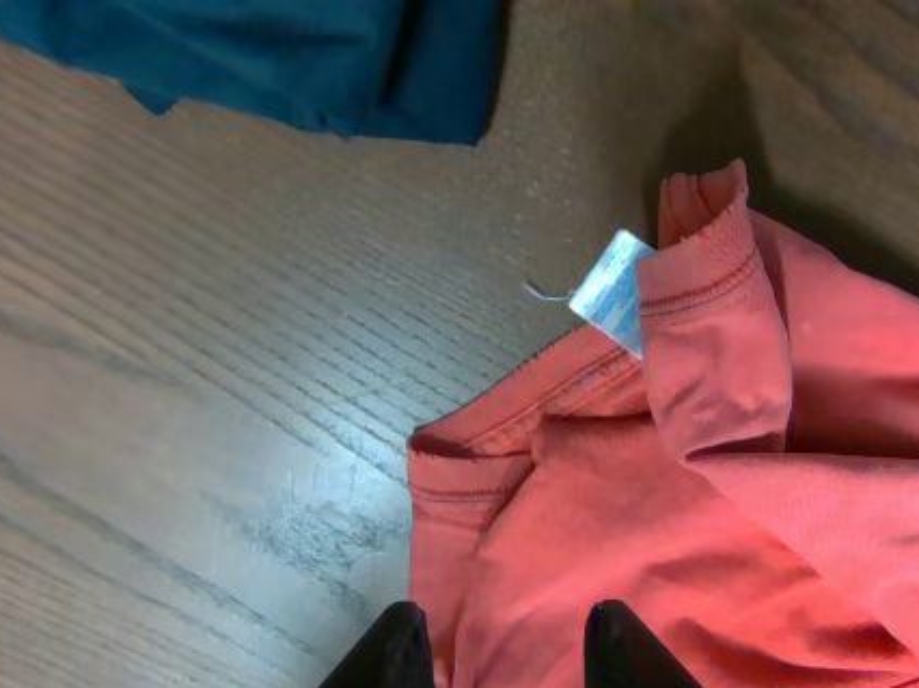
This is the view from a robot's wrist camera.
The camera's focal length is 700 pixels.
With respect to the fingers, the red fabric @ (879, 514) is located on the right.
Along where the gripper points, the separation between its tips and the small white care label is 15.9 centimetres.
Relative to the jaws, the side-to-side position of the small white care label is 3.4 centimetres to the right.
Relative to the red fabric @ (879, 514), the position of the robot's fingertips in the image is lower.
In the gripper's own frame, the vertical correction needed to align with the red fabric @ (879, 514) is 6.3 centimetres down.
